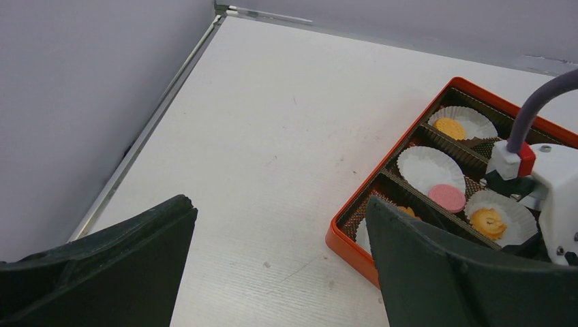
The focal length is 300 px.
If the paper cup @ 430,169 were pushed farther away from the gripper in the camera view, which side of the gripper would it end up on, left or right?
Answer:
right
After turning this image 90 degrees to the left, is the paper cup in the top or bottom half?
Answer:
top
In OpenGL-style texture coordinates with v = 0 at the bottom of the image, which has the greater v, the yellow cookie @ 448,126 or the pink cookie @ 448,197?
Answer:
the yellow cookie
